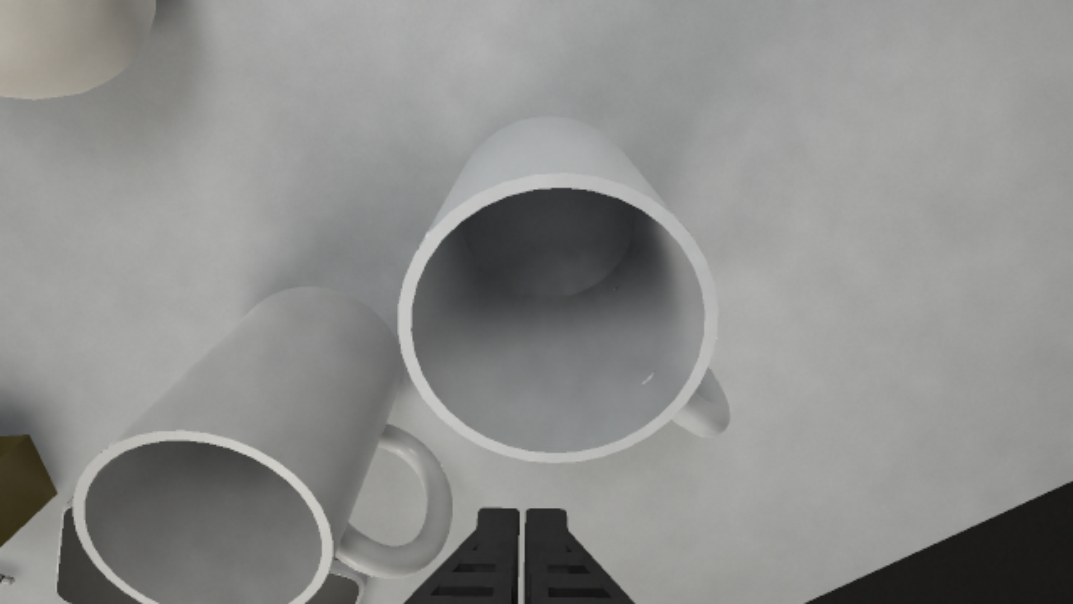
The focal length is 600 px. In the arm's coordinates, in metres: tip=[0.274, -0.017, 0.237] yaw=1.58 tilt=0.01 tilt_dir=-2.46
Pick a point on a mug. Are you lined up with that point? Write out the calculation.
Mug: pixel (560, 302)
Spot straight below the gripper: (528, 274)
Gap right in the picture ≈ 0.013 m
Gap up in the picture ≈ -0.009 m
Picture right, in the arm's axes = (cos(yaw), sin(yaw)) = (cos(1.58), sin(1.58)) = (-0.009, 1.000)
Picture up, in the arm's axes = (-sin(yaw), cos(yaw)) = (-1.000, -0.009)
Move = gap right · picture right + gap up · picture up = 0.013 · (-0.009, 1.000) + (-0.009) · (-1.000, -0.009) = (0.009, 0.013) m
Goal = tip + move = (0.274, -0.017) + (0.009, 0.013) = (0.283, -0.004) m
Length of the move = √(0.009² + 0.013²) = 0.016 m
Lined up (within 0.02 m)? 0.016 < 0.02, so yes
